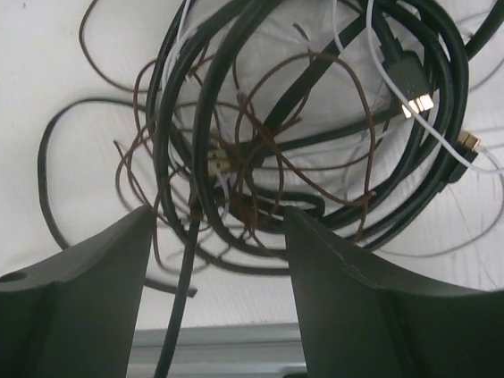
Please report the distance between the lens and the plug seen at (406, 71). Tell me briefly. -> I'd estimate 16.4 centimetres.
Is the plug seen at (406, 71) right of the gripper or left of it? Tell me briefly. -> I'd say right.
